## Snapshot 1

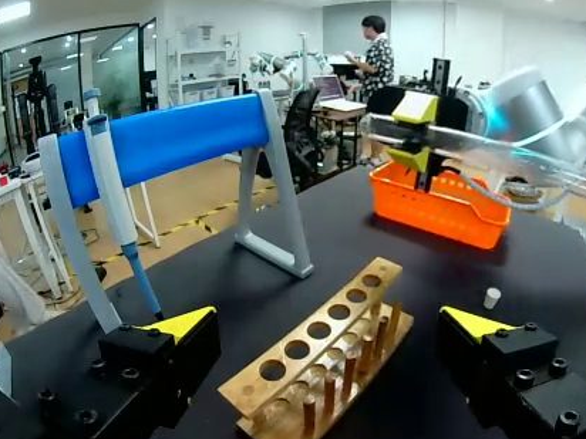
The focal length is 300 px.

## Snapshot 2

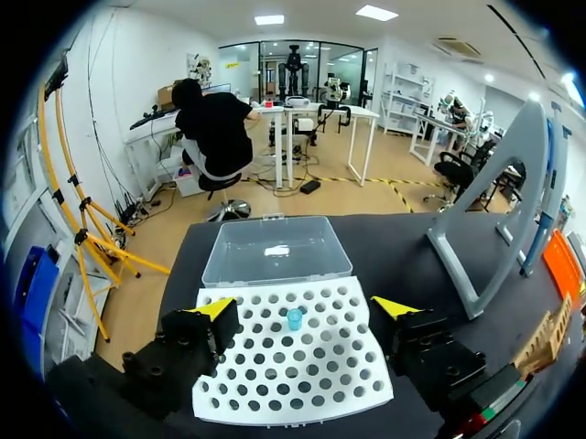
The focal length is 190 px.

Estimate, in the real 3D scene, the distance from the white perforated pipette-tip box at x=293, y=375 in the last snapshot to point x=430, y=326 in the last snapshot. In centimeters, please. I'd say 9cm.
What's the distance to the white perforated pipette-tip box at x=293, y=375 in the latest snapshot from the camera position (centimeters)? It's about 10cm away.
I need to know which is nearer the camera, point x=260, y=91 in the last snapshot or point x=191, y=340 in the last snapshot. It's point x=191, y=340 in the last snapshot.
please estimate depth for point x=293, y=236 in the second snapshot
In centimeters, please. 24cm.
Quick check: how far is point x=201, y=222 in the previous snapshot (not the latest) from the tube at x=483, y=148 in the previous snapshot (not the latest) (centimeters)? Approximately 221cm.
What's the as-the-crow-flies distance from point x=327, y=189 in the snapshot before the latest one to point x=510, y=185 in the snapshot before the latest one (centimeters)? 207cm
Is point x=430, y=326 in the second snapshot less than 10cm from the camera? yes
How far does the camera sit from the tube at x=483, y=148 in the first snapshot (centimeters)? I'd say 18cm.
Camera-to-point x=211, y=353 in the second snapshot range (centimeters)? 7cm, roughly.
